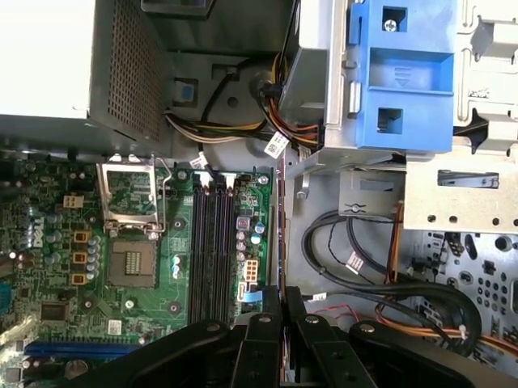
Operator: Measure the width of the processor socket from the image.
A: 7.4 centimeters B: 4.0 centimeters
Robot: B
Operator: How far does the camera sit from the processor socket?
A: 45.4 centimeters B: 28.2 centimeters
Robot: B
